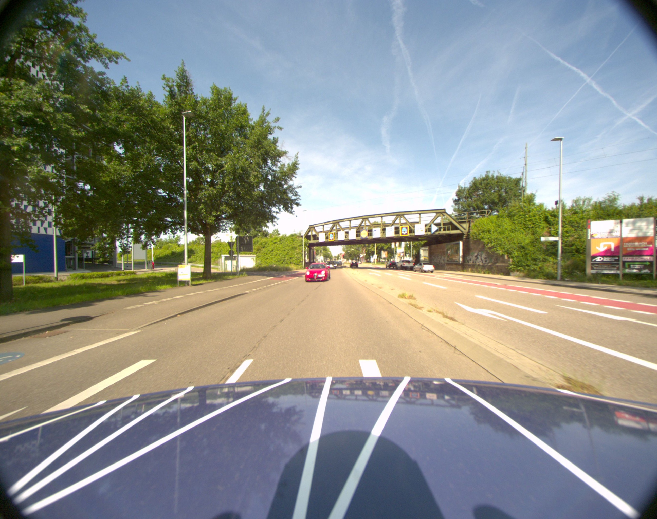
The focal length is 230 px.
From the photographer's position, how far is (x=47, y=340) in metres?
5.36

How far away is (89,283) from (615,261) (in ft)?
119

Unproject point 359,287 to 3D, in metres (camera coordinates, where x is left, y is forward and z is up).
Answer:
(-1.68, 13.22, -1.46)

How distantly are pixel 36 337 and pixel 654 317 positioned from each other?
53.0 ft

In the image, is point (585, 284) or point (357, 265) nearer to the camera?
point (585, 284)

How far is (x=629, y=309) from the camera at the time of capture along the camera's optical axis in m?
7.73

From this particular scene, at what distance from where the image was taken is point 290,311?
25.1 feet

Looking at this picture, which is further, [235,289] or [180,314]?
[235,289]

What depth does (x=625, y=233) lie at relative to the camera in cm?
1441

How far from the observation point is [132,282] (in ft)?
61.7

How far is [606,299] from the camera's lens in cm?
992

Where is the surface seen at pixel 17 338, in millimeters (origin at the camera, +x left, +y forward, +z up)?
(6963, 5145, -1697)

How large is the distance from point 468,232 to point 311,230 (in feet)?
86.4

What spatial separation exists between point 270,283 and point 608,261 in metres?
22.7

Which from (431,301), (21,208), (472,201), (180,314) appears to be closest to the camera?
(180,314)

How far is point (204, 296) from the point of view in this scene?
1083 centimetres

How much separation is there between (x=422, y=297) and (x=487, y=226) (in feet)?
74.0

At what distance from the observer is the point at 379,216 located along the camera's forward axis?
121ft

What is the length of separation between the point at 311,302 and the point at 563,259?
861 inches

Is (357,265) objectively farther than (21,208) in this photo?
Yes

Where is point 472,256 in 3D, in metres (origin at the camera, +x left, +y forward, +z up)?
(-16.91, 27.37, 0.66)

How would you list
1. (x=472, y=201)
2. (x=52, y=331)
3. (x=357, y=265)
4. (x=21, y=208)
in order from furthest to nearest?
(x=357, y=265), (x=472, y=201), (x=21, y=208), (x=52, y=331)

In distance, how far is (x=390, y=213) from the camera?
35358 millimetres
